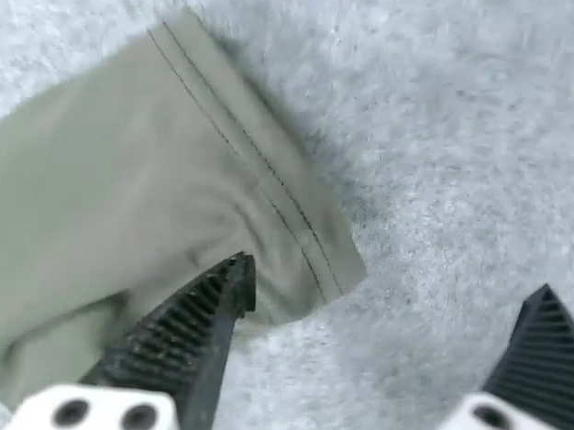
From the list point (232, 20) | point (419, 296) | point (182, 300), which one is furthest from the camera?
point (419, 296)

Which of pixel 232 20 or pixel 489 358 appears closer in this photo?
pixel 232 20

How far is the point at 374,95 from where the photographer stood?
0.191 m

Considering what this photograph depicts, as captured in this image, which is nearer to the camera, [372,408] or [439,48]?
[439,48]

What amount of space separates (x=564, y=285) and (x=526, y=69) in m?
0.108

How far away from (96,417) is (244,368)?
5.82 inches

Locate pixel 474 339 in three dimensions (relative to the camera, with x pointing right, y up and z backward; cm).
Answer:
(9.5, -6.3, -21.3)

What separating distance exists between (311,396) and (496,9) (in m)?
0.205

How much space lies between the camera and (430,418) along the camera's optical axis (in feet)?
0.725

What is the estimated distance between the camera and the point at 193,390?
8.2 cm

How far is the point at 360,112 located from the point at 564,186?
0.345ft

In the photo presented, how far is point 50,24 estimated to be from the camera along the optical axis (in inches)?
7.19

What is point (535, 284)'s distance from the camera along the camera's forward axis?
20.9 cm

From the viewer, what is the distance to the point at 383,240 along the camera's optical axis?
203mm

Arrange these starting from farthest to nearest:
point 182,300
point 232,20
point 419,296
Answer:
1. point 419,296
2. point 232,20
3. point 182,300

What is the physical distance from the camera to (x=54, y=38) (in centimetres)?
18.4

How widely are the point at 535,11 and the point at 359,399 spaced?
20.3cm

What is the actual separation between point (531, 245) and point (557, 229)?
0.015 m

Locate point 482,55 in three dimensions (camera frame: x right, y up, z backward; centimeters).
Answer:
(8.8, 7.2, -18.9)

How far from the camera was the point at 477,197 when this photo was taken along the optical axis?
0.657ft

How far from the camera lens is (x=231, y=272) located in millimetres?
120

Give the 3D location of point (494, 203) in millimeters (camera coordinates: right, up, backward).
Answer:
(99, 6, -201)

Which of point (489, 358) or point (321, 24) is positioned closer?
point (321, 24)
